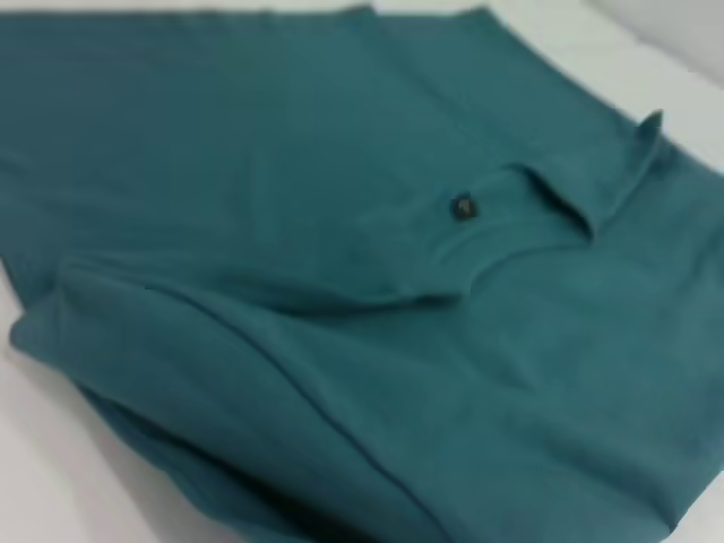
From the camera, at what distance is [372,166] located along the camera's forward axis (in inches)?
15.89

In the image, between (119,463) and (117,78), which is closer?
(119,463)

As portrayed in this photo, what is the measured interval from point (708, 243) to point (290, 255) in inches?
11.77

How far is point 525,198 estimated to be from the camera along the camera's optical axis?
43.4 cm

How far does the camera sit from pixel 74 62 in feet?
1.274

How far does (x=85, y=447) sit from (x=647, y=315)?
0.295 meters

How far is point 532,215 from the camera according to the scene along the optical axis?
423 mm

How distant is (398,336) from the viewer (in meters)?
0.310

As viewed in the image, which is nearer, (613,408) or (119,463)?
(119,463)

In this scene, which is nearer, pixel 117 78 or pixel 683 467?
pixel 683 467

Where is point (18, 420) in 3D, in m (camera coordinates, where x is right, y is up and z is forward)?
(-0.111, -0.048, 0.230)

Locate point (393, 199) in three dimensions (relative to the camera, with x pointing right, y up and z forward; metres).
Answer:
(0.022, 0.043, 0.386)

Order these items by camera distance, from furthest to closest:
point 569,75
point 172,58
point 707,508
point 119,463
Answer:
point 569,75 > point 172,58 > point 707,508 > point 119,463

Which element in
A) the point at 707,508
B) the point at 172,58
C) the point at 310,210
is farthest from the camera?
the point at 172,58

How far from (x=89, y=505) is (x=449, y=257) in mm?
213

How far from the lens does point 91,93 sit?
0.372 meters

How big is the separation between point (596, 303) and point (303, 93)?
0.221 m

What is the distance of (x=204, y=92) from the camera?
0.408 metres

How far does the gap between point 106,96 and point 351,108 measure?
0.495ft

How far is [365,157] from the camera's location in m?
0.409

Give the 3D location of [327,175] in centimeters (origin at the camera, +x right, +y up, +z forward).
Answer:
(-1.5, 5.6, 38.3)

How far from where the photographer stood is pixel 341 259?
1.101 ft

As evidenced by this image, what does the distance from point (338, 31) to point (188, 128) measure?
204mm
